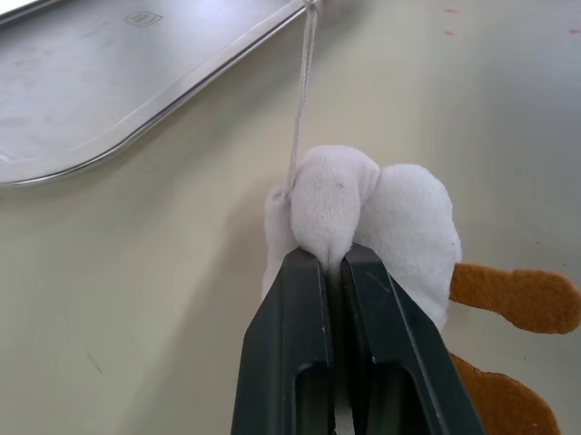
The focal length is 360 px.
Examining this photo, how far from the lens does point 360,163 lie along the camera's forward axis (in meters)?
0.10

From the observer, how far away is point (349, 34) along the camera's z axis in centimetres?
23.3

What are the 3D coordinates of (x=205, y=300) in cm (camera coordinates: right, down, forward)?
(-2.9, 2.8, 12.1)

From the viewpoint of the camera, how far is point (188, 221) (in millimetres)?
142

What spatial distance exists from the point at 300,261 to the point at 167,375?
0.198 ft

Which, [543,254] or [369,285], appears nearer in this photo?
[369,285]

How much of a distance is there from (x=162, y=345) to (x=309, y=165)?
0.07 meters

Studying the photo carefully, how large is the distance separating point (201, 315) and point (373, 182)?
7.0cm

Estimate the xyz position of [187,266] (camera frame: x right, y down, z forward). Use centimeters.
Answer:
(-3.8, 1.8, 13.0)

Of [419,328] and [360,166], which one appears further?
[360,166]

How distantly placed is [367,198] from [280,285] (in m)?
0.04

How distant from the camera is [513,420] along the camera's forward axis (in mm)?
85

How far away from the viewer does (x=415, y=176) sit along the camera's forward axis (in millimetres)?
106

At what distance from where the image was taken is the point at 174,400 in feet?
0.33

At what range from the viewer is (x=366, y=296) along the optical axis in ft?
0.22

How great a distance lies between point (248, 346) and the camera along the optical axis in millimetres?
62

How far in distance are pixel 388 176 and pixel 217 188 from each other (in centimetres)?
7.5

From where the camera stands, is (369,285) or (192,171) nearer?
(369,285)

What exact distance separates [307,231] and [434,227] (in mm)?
40

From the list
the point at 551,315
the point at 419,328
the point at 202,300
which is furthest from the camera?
the point at 202,300

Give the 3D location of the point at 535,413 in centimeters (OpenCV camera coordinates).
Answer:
(5.8, 4.7, 8.4)

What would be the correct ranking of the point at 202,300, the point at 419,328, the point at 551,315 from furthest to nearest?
the point at 202,300 → the point at 551,315 → the point at 419,328

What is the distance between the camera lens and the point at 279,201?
99 mm
